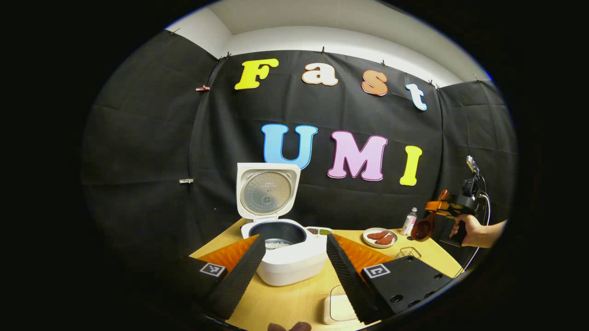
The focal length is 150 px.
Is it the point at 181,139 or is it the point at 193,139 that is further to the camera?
the point at 193,139

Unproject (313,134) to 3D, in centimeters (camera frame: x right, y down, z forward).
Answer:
(10.4, -21.8, 80.7)

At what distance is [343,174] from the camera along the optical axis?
80.3 centimetres

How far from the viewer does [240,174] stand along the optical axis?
44.4cm

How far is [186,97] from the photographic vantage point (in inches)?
26.18

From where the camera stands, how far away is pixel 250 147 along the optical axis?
83.6 cm

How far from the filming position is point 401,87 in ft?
2.301

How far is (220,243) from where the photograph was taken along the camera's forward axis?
0.494 metres

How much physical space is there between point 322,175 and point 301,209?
0.261m

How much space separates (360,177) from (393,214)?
0.395 m

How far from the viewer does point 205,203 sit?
84.9cm

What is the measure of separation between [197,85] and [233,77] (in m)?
0.279

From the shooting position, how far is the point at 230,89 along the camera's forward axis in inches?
32.35

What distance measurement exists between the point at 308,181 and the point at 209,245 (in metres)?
0.633

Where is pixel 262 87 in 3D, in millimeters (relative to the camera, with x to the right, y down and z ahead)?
(-213, -602, 808)

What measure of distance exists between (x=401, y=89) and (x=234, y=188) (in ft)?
4.578

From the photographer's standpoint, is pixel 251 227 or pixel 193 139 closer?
pixel 251 227

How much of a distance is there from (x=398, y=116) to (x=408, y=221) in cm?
74.1

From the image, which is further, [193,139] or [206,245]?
[193,139]

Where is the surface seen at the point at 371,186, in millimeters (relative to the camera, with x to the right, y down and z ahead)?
(451, 122, 786)

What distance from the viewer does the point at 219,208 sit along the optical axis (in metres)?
0.866
